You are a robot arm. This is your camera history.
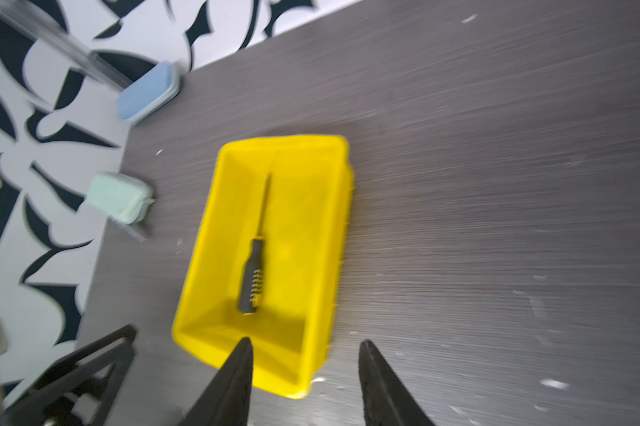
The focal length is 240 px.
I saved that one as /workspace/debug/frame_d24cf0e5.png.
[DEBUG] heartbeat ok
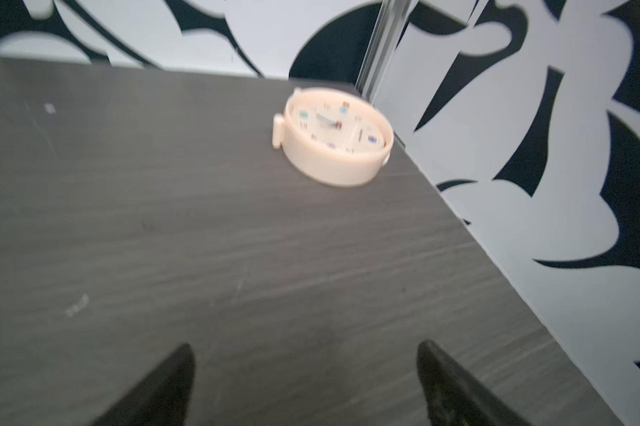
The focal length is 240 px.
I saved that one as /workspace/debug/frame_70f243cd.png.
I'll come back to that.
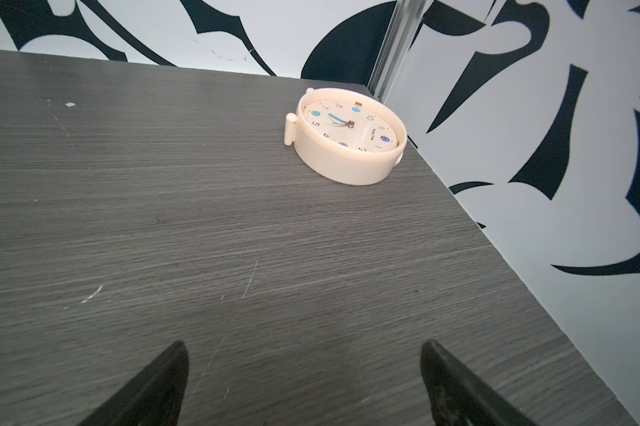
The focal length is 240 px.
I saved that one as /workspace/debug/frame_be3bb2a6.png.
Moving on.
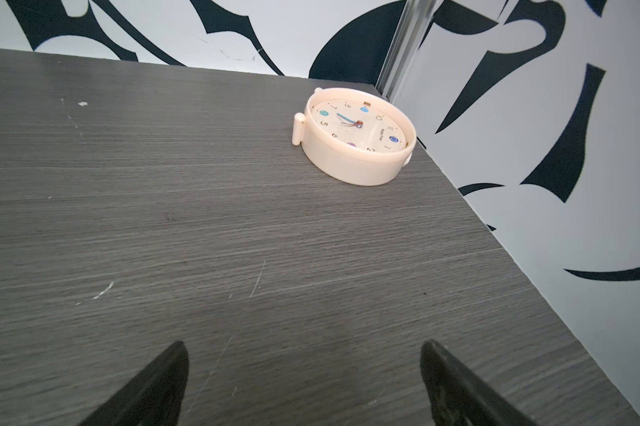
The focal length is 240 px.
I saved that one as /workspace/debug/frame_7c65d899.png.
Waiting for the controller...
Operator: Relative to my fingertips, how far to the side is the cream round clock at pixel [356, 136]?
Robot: Right: 5.2 cm.
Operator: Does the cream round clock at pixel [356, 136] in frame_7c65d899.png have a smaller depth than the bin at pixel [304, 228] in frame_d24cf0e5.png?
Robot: Yes.
